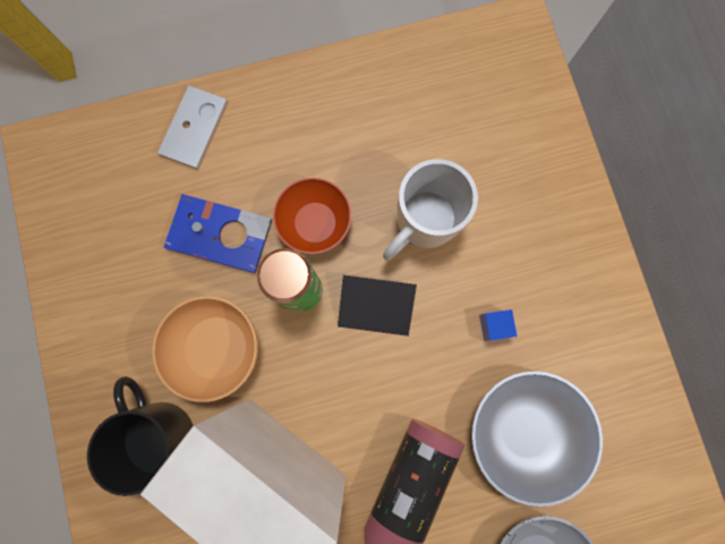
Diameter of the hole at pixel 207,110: 0.9 inches
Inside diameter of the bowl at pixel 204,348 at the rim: 4.3 inches
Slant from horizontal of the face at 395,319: 27°
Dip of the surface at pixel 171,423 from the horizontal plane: 90°
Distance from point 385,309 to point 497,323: 5.1 inches
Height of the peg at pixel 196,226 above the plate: 0.4 inches
